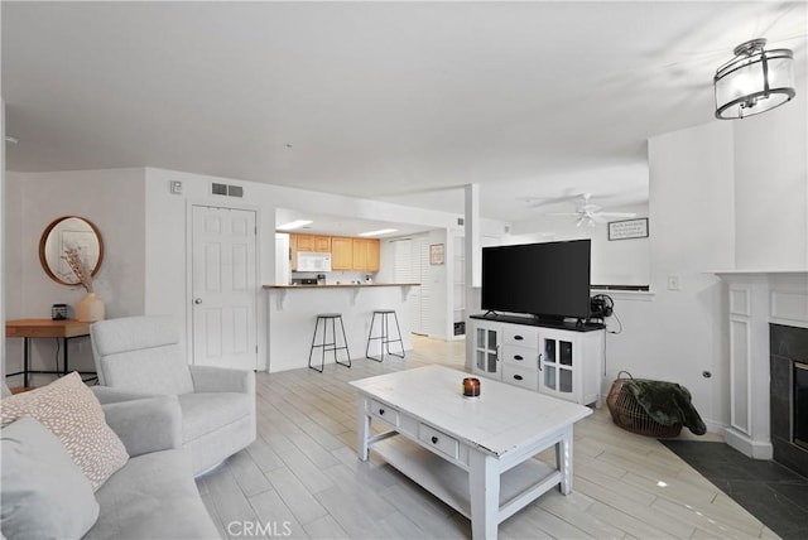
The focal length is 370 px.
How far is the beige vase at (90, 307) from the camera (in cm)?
379.1
